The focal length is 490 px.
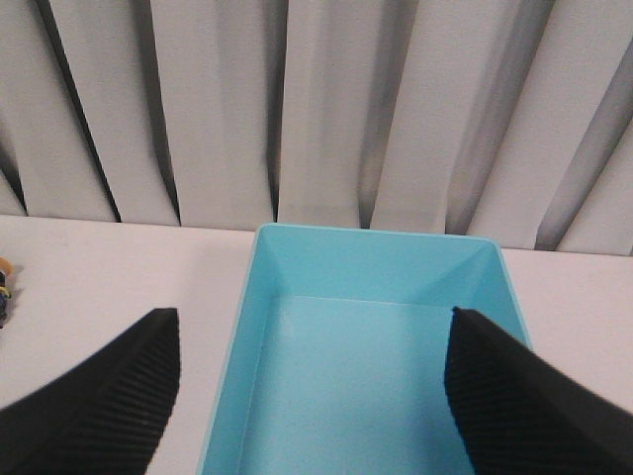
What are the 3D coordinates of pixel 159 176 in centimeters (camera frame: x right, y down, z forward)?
(-18.6, -6.0, 59.0)

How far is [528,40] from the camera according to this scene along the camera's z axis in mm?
465

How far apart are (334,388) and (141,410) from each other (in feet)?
1.315

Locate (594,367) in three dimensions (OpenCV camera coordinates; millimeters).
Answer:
(289, 145, 504)

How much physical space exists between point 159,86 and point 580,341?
0.526m

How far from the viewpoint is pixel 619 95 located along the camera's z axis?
48.7cm

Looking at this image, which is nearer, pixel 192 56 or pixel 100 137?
pixel 192 56

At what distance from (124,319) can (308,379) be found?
0.699 feet

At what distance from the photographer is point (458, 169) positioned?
21.82 inches

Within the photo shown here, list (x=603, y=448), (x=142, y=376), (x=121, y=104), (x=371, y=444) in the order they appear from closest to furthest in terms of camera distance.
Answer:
1. (x=603, y=448)
2. (x=142, y=376)
3. (x=371, y=444)
4. (x=121, y=104)

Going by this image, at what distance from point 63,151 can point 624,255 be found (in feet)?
2.288

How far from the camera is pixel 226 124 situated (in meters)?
0.512

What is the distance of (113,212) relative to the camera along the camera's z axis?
643 mm

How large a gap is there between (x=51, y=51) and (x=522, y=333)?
1.690 feet

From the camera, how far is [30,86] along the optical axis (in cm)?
50.3

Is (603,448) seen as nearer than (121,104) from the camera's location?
Yes

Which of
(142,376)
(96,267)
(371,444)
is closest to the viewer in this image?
(142,376)

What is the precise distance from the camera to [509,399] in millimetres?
86

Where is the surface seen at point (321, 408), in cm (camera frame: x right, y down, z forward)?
(0.8, 17.0, 45.6)

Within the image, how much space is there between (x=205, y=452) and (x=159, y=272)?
0.301 meters

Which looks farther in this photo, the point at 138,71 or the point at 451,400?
the point at 138,71

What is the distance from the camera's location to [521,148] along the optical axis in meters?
0.515

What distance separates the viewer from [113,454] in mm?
81
